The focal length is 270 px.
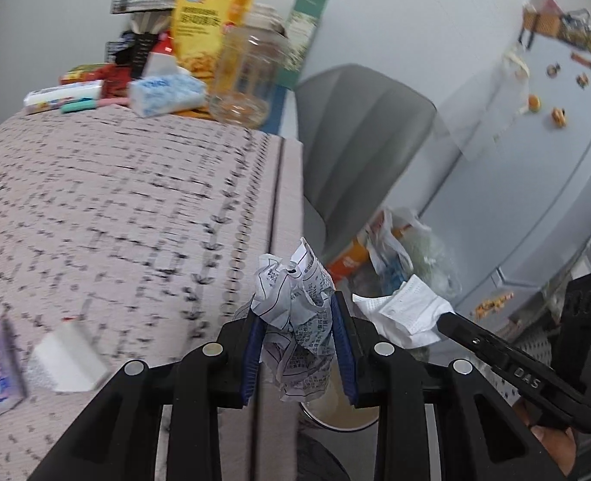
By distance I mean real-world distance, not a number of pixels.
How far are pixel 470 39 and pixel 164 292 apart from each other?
1.130m

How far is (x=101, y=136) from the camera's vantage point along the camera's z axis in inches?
12.08

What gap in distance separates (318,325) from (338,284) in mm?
1145

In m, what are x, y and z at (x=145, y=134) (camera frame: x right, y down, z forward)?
(-0.235, -0.163, 0.341)

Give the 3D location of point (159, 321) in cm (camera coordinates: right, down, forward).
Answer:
(-10.5, 6.3, 17.9)

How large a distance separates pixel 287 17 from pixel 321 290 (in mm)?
847

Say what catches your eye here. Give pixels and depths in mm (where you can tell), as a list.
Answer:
- patterned pink cloth (103, 198): 237 mm
- white scrap (65, 362)
- fridge (555, 138)
- jar (244, 82): 394 mm
- crumpled printed paper ball (294, 302): 108 mm

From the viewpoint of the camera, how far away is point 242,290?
0.733ft

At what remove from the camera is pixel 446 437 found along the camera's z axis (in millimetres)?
49

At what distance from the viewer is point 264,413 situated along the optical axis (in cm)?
15.9

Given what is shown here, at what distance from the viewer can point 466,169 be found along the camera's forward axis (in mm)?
877

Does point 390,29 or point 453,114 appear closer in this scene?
point 390,29

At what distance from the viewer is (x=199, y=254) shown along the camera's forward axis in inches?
9.21

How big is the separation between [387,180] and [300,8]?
56.9cm

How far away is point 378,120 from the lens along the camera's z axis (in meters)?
0.633

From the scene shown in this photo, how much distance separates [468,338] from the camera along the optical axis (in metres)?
0.162

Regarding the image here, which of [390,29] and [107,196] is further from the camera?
[390,29]

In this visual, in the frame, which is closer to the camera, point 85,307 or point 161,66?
point 85,307
